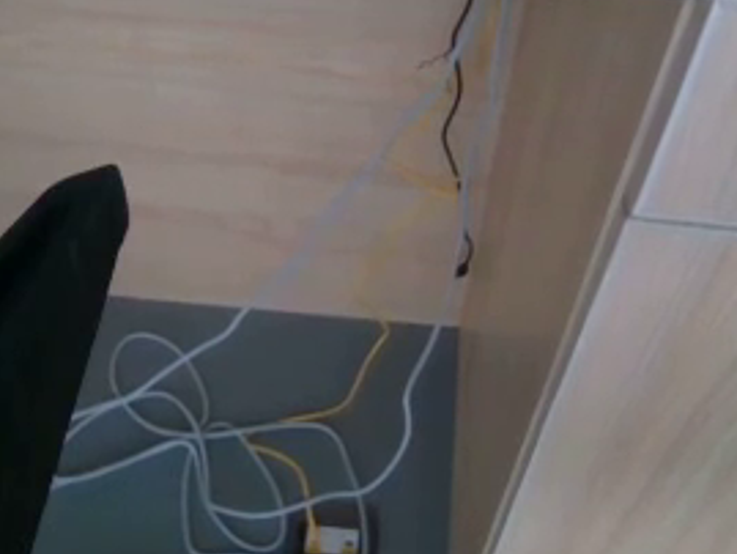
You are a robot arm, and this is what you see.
The camera sees pixel (x=450, y=168) at a depth of 1.077 m.
Of pixel (x=735, y=152) and pixel (x=291, y=549), the one in front from the camera's view is pixel (x=735, y=152).
Measured from the camera, pixel (x=308, y=448) is 1.249 m away.
In the real scene, pixel (x=735, y=152) and pixel (x=231, y=544) are separated by 0.930 m, point to point.
In camera coordinates, pixel (x=231, y=544) has a depth of 1.185 m.
